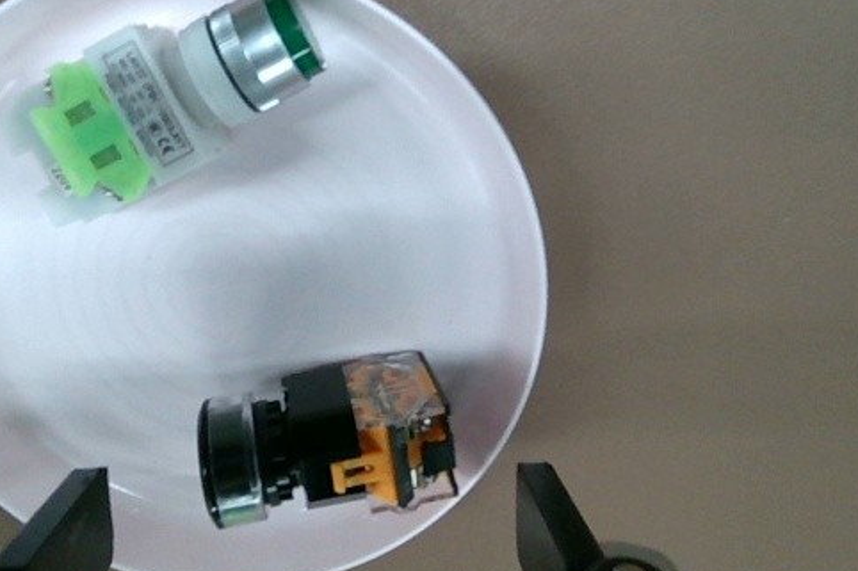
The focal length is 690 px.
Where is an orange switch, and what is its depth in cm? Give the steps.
Position in the image: (328, 442)
Edge pixels: (199, 453), (450, 425)
Apparent size = sqrt((450 - 199)^2 + (453 - 425)^2) = 253 px
Real size: about 6.7 cm
Depth = focal length * real size / apparent size = 690 * 6.7 / 253 = 18.3 cm
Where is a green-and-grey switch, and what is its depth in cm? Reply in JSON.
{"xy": [169, 100], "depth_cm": 16.3}
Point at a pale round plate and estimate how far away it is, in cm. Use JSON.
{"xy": [319, 280], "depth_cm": 20.5}
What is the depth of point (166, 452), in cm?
22.1
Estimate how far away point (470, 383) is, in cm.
20.7
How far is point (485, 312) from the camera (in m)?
0.20
